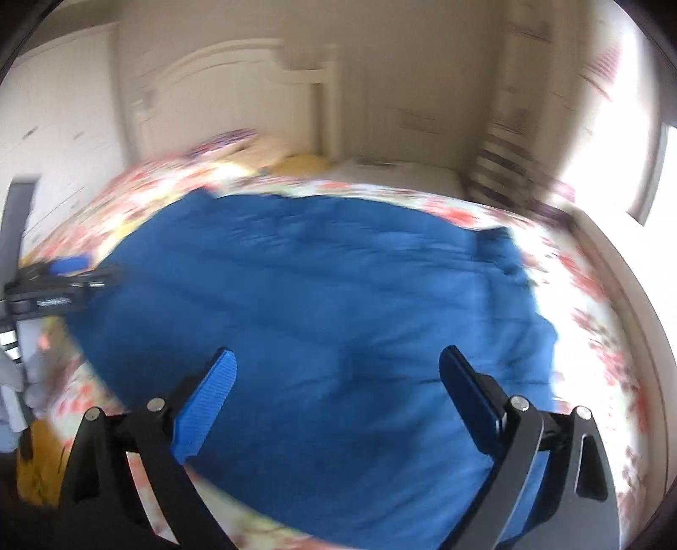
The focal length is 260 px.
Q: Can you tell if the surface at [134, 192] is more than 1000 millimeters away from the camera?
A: No.
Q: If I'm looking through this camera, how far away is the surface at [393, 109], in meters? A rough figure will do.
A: Approximately 0.94 meters.
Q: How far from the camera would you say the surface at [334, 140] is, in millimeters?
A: About 1085 millimeters.
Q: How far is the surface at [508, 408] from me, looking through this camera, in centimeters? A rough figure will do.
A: 6 centimeters from the camera.
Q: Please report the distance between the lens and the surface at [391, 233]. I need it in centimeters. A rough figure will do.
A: Roughly 25 centimeters from the viewpoint.
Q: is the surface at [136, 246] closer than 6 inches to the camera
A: No.
